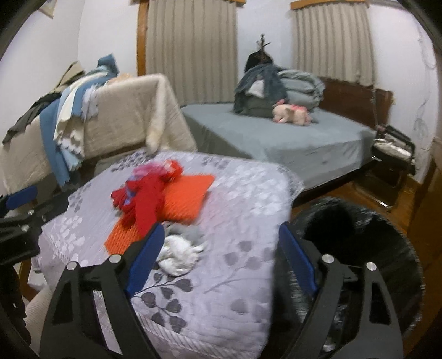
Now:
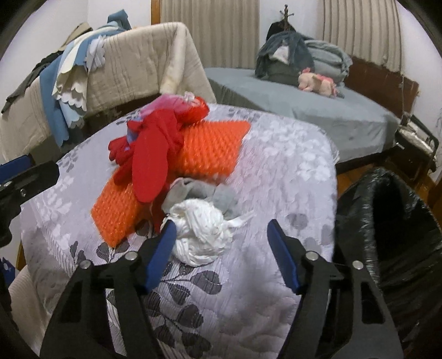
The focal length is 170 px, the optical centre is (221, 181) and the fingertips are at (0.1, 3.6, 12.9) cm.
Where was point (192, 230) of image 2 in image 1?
[173, 253]
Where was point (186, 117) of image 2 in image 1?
[167, 177]
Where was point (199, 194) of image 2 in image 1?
[177, 232]
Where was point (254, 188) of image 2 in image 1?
[217, 225]
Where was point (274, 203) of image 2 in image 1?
[230, 235]
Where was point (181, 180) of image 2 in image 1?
[165, 224]
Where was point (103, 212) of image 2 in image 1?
[114, 244]
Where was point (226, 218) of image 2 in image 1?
[193, 245]
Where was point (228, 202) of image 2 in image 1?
[195, 236]
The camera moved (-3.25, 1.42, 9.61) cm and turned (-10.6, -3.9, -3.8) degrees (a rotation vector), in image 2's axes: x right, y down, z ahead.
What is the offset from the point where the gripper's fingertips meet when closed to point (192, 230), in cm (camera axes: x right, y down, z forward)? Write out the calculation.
Match in image 1: (173, 253)
Lens distortion: too large to triangulate
Estimated depth ≈ 11.8 cm
Right of the camera ≈ -2.1 cm
Down from the camera ≈ 3.6 cm
From the fingertips = (right, down, depth) − fingertips = (-2.1, 3.6, 11.8) − (0.1, 3.6, 12.9) = (-2.2, 0.0, -1.1) cm
Would closing now pinch that exact spot? maybe
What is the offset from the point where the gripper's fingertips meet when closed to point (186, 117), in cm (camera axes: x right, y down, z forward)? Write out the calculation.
Match in image 1: (167, 177)
Lens distortion: too large to triangulate
Estimated depth ≈ 20.1 cm
Right of the camera ≈ -4.5 cm
Down from the camera ≈ -8.0 cm
From the fingertips = (right, down, depth) − fingertips = (-4.5, -8.0, 20.1) − (0.1, 3.6, 12.9) = (-4.6, -11.6, 7.2) cm
Would closing now pinch that exact spot? no
